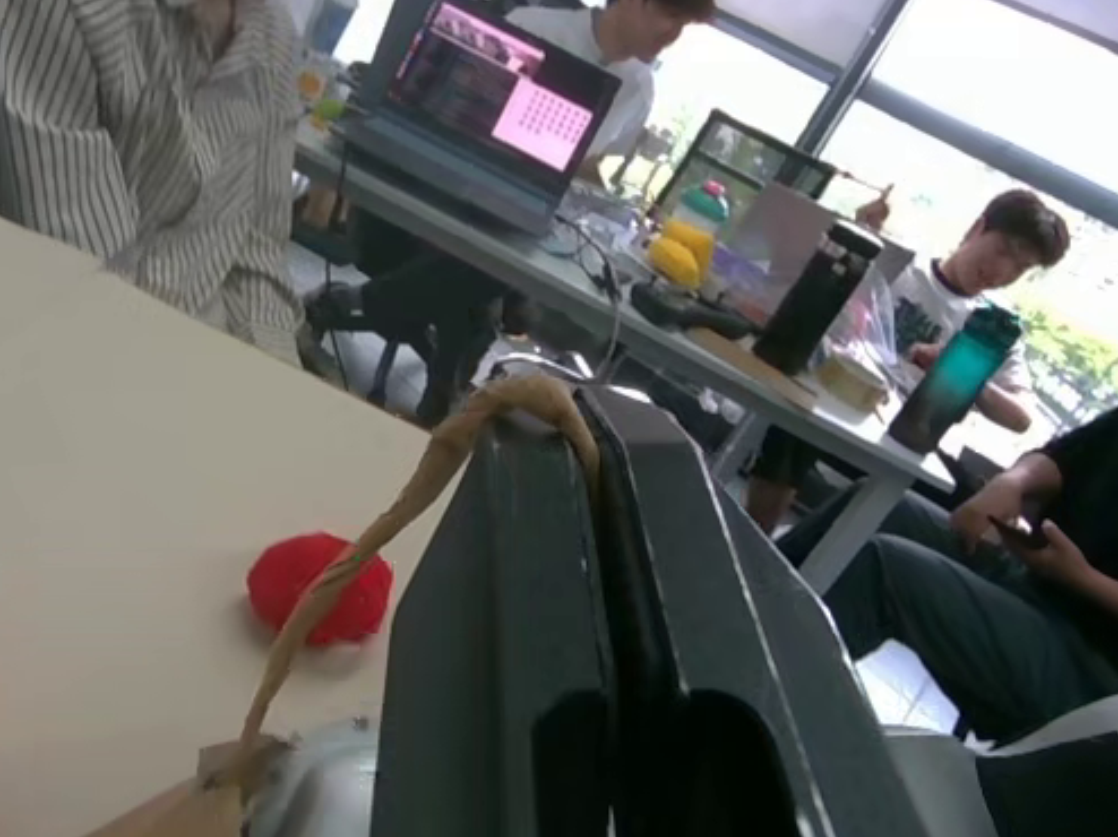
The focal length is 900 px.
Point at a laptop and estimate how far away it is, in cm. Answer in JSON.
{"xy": [485, 111], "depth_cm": 141.7}
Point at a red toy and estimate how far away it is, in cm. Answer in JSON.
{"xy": [290, 564], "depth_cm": 42.9}
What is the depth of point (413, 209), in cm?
123.8
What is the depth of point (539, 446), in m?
0.078
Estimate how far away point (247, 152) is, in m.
1.025
